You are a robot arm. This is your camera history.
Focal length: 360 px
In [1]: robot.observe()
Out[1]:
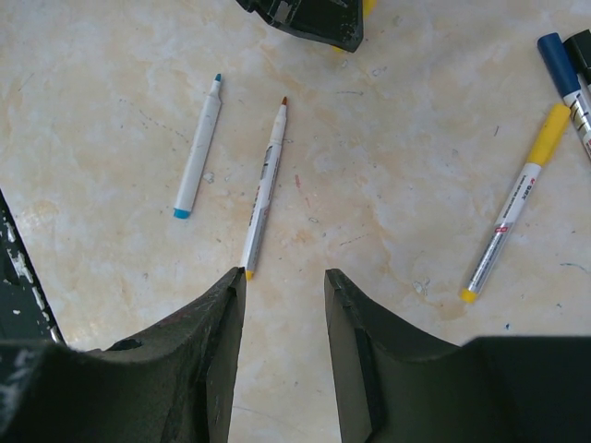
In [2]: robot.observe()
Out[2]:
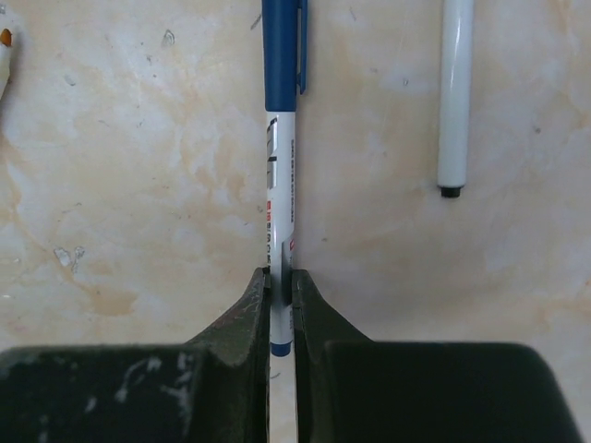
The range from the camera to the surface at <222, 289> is 15.3 centimetres.
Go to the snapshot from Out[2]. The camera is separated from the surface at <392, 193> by 14.2 centimetres.
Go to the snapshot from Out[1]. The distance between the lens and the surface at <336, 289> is 11.6 centimetres.
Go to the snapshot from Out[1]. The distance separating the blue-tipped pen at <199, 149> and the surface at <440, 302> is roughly 20.2 centimetres.
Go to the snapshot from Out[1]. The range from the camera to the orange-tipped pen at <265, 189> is 25.7 centimetres.
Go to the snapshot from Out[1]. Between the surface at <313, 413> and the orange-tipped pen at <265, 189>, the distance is 16.3 centimetres.
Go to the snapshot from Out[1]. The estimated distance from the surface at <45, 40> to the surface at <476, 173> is 35.5 centimetres.
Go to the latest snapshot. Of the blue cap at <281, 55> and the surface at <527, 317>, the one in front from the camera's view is the blue cap at <281, 55>.
